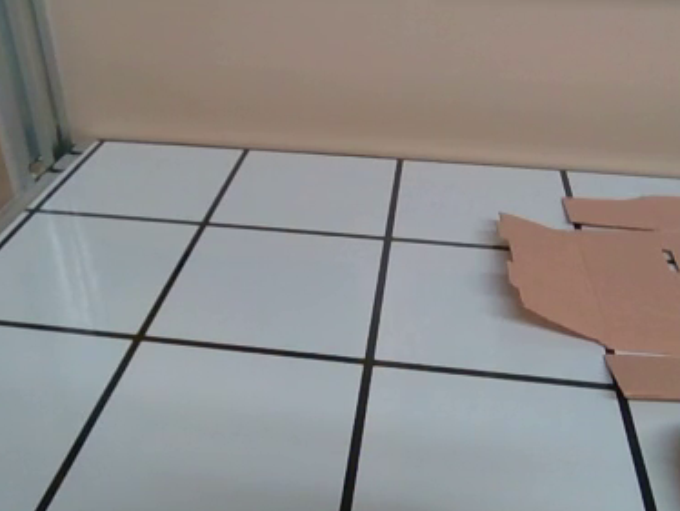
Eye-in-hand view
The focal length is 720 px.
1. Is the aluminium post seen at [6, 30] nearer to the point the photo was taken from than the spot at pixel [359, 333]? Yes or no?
No
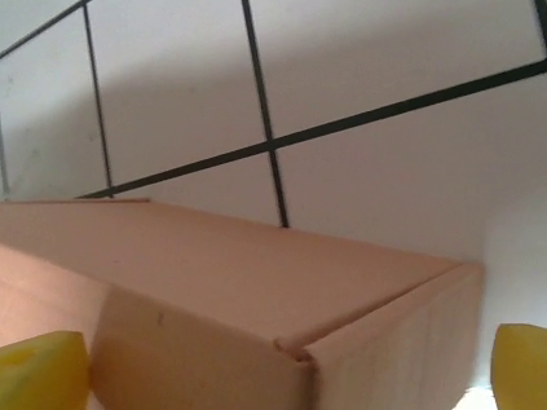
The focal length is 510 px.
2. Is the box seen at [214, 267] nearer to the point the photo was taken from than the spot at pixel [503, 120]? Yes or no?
Yes
